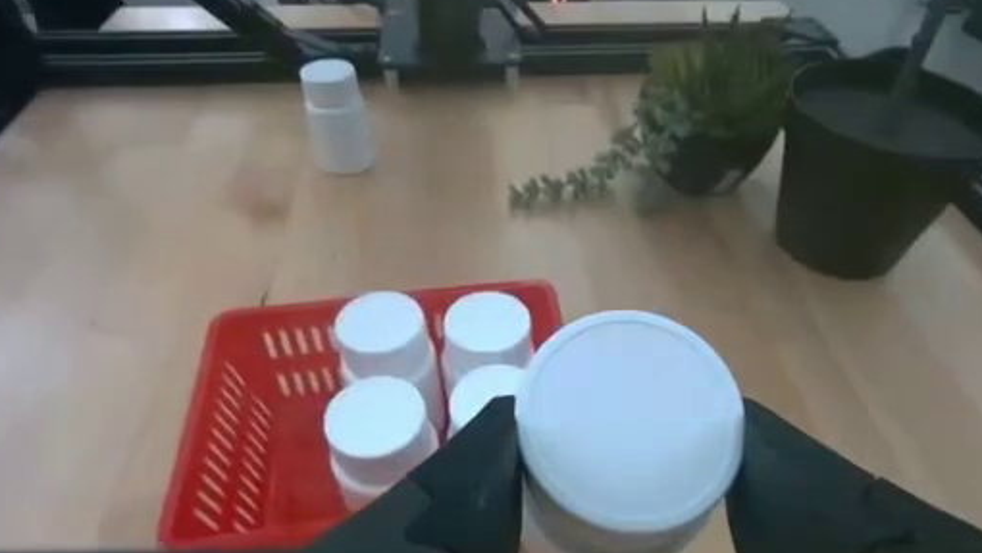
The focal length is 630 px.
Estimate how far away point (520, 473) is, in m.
0.093
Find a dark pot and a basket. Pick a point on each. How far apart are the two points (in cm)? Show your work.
Dark pot: at (875, 178), depth ≈ 33.6 cm
Basket: at (255, 500), depth ≈ 26.3 cm
Offset across the image ≈ 33.7 cm
Depth offset = 33.6 - 26.3 = 7.3 cm
Straight-line distance = √(offset across the image² + depth offset²) = √(33.7² + 7.3²) = 34.5 cm
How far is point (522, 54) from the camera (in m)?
0.572
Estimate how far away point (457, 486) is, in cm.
7.2
